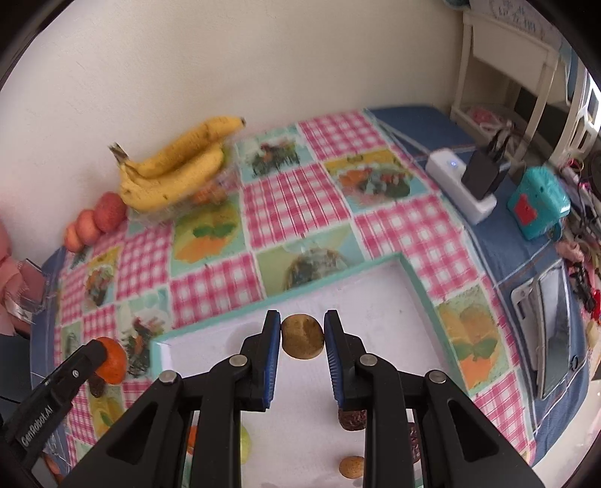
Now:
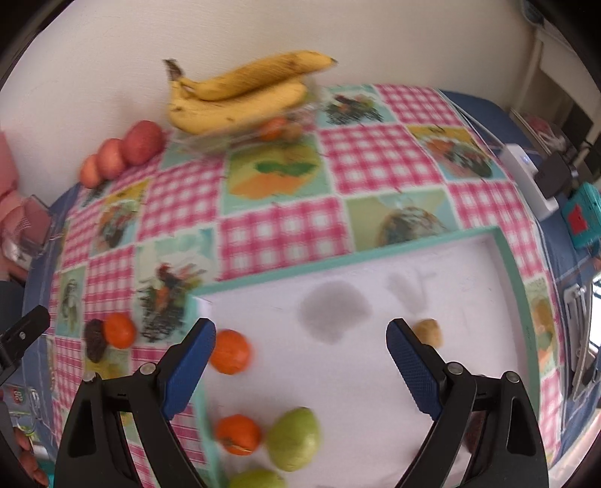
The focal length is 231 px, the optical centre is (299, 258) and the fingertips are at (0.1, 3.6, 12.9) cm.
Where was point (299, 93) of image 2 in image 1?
[217, 160]
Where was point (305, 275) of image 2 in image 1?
[230, 320]
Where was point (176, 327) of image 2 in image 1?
[150, 365]
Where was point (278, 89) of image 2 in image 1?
[198, 161]
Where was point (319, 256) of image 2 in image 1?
[238, 304]
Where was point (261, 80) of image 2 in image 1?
[185, 155]
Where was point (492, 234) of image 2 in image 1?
[398, 259]
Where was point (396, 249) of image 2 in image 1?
[300, 290]
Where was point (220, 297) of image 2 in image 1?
[176, 341]
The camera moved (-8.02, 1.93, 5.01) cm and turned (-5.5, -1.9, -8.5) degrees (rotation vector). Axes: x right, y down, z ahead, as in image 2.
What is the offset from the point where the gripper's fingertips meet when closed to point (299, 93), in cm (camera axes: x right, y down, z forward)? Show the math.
Match in image 1: (217, 160)
Lens distortion: too large to triangulate
Depth ≈ 22.1 cm
Right of the camera ≈ 0.0 cm
Down from the camera ≈ -19.4 cm
Offset = (right, down, depth) - fingertips = (0.0, -19.4, 22.1) - (0.1, 3.6, 12.9) = (-0.1, -23.0, 9.2) cm
If I closed now, would that point be between the fingertips? no
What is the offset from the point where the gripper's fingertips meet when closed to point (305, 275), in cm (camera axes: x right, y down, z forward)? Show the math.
Match in image 1: (230, 320)
Lens distortion: too large to triangulate
Depth ≈ 18.2 cm
Right of the camera = (x - centre x) · depth / focal length = (305 - 299) · 18.2 / 231 = 0.5 cm
Down from the camera = (y - centre y) · depth / focal length = (275 - 258) · 18.2 / 231 = 1.3 cm
Offset = (right, down, depth) - fingertips = (0.5, 1.3, 18.2) - (0.1, 3.6, 12.9) = (0.4, -2.3, 5.3) cm
If I closed now, would that point be between the fingertips? no
